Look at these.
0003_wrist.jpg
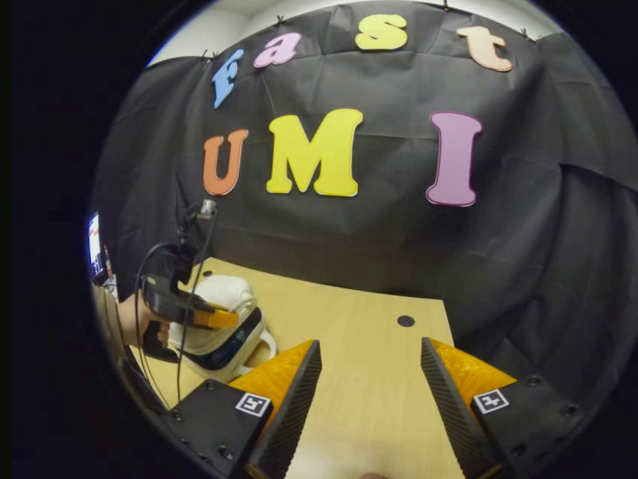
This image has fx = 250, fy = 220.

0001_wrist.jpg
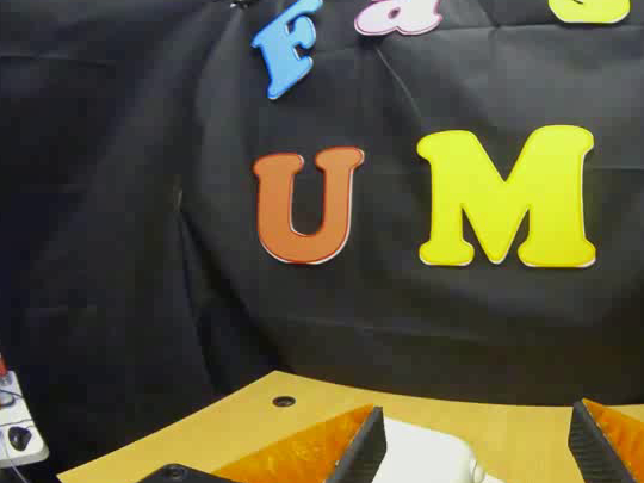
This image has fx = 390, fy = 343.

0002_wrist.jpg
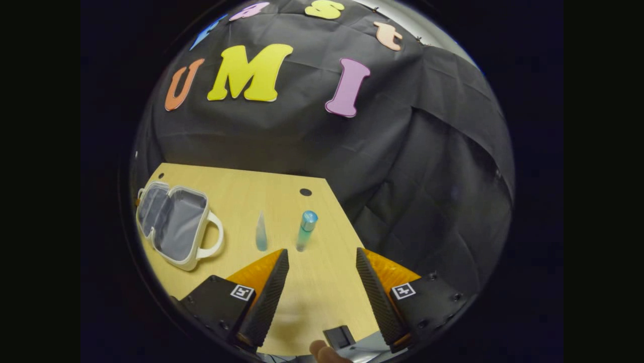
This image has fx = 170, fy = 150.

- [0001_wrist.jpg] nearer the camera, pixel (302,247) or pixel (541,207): Pixel (541,207)
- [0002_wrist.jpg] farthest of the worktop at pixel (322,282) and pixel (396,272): The worktop at pixel (322,282)
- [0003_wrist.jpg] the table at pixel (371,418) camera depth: 0.326 m
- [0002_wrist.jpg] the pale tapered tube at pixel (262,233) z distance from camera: 0.370 m
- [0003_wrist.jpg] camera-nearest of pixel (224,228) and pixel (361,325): Pixel (361,325)
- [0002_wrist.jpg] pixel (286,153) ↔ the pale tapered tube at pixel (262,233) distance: 0.478 m
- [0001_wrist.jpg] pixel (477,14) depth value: 0.620 m
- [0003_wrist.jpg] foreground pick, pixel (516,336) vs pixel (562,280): Pixel (562,280)
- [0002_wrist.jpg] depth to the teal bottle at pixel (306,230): 0.380 m
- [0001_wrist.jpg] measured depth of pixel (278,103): 0.915 m
